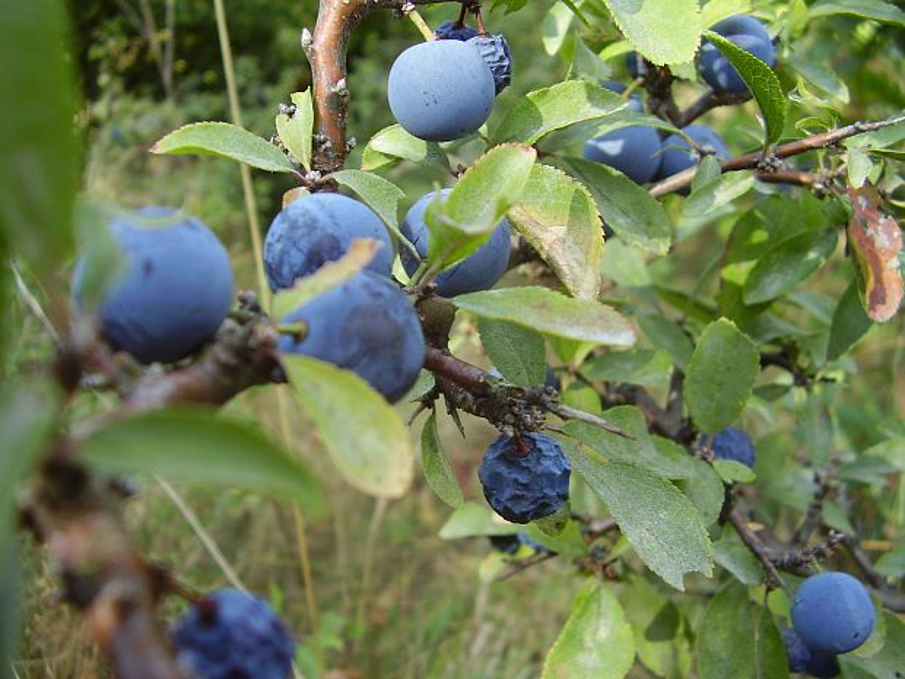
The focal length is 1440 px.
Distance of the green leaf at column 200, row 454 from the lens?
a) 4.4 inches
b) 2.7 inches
a
